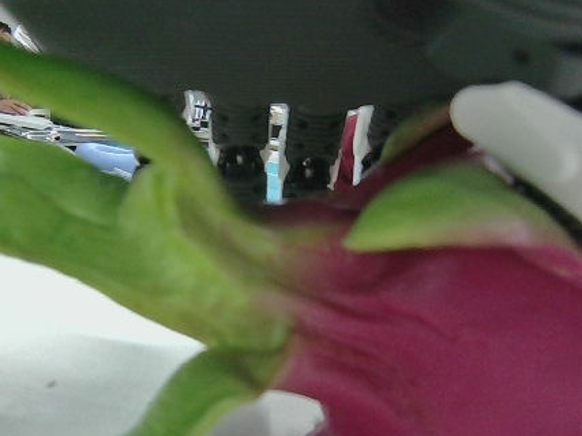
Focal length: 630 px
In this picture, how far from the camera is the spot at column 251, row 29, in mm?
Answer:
About 86 millimetres
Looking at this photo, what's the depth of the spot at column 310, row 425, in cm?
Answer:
About 19.8 centimetres
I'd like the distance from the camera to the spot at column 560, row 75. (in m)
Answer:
About 0.085 metres
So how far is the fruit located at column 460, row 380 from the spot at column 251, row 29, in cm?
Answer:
About 6.6 centimetres
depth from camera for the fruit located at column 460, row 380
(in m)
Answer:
About 0.107 metres
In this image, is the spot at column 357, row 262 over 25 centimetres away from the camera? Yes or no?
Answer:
No
